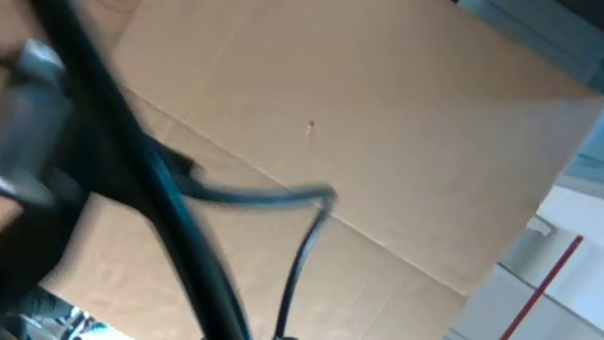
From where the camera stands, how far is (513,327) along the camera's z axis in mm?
3054

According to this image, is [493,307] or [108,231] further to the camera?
[493,307]

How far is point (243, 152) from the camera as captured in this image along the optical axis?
87.5 cm

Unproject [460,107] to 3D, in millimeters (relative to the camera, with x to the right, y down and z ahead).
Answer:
(265, -105, 871)

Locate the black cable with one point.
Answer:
[125,144]

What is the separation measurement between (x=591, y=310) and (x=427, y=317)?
7.042 feet

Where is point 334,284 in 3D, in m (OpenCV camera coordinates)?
(0.057, 0.211, 0.907)

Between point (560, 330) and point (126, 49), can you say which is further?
point (560, 330)

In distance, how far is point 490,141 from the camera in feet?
2.882

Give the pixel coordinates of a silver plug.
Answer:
(14, 122)

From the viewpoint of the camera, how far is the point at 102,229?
0.894 m

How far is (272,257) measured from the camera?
90.0 centimetres

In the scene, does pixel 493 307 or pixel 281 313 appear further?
pixel 493 307

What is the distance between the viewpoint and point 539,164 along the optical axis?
88.5cm

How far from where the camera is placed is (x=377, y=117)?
872 mm

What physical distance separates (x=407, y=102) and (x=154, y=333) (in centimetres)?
63.5

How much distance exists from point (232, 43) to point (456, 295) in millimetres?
599

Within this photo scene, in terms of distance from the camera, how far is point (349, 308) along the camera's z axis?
2.996 ft

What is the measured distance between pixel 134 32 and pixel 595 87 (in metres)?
0.801

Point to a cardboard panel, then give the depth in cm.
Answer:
[369, 116], 87.1 cm
